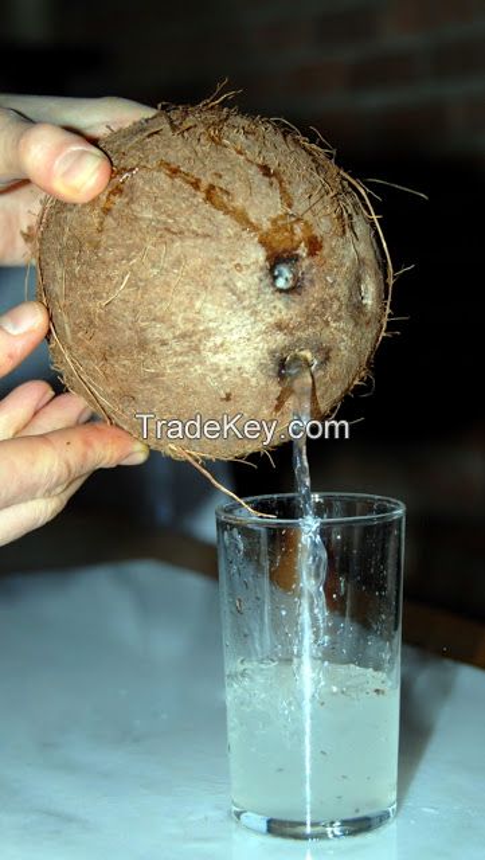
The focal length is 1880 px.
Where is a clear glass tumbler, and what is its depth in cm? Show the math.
Location: (313, 663)
Edges: (313, 496), (313, 837)
Apparent size = 837 - 496 = 341 px
True size ≈ 11.8 cm
Depth = focal length · true size / apparent size = 1880 · 11.8 / 341 = 65.1 cm
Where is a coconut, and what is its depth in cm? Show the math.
Location: (212, 280)
Edges: (94, 409), (331, 153)
Apparent size = √((331 - 94)² + (409 - 153)²) = 349 px
True size ≈ 12.5 cm
Depth = focal length · true size / apparent size = 1880 · 12.5 / 349 = 67.3 cm
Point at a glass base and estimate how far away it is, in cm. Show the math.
Location: (315, 825)
Edges: (237, 820), (392, 817)
Apparent size = √((392 - 237)² + (820 - 817)²) = 155 px
True size ≈ 5.4 cm
Depth = focal length · true size / apparent size = 1880 · 5.4 / 155 = 65.5 cm
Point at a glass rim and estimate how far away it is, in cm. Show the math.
Location: (265, 522)
Edges: (215, 512), (405, 507)
Apparent size = √((405 - 215)² + (512 - 507)²) = 190 px
True size ≈ 6.6 cm
Depth = focal length · true size / apparent size = 1880 · 6.6 / 190 = 65.3 cm
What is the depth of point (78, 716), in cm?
77.9
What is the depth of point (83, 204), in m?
0.685
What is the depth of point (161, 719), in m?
0.773
